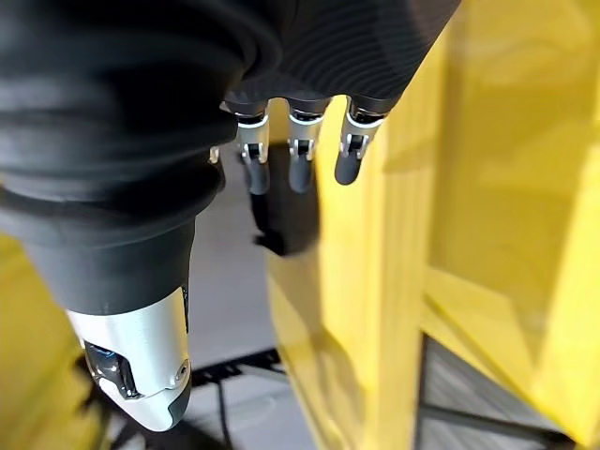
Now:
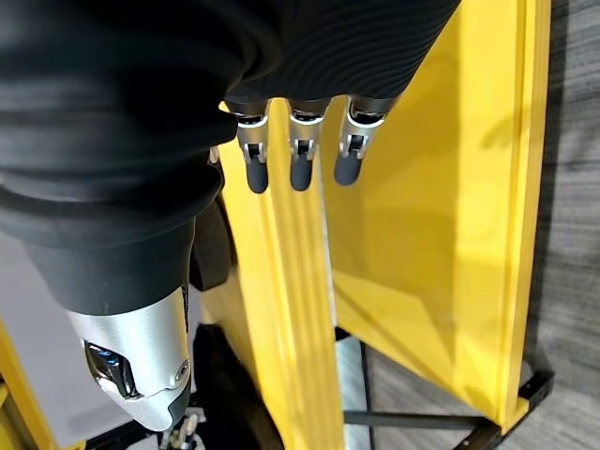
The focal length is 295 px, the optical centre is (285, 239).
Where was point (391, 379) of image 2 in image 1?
[450, 377]
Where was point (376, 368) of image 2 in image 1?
[434, 364]
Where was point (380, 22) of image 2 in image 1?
on the gripper
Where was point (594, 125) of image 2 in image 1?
out of view
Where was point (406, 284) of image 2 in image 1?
[492, 281]
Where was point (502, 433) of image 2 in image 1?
[576, 448]
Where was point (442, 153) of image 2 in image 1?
[564, 141]
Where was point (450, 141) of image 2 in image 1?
[577, 128]
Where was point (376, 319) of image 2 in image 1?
[448, 313]
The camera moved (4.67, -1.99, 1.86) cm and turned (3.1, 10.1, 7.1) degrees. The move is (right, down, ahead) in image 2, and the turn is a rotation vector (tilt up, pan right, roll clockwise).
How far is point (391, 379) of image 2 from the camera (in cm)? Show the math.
Match in image 1: (450, 377)
Lens distortion: small
Corrected for the turn = (450, 377) rotated by (-3.1, -10.1, -7.1) degrees = (406, 367)
Disparity in x = 406 − 391 = 15 px
Pixels from centre = 406 − 285 = 121 px
Depth = (focal length × move right − pixels from centre × move ahead) ÷ disparity = (295 × 4.67 − 121 × 1.86) ÷ 15 = (1377.65 − 225.06) ÷ 15 = 1152.59 ÷ 15 = 76.8 cm
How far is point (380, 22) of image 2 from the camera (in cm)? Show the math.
Match in image 1: it moves with the camera, so can't triangulate
Depth by eye ≈ 6.1 cm
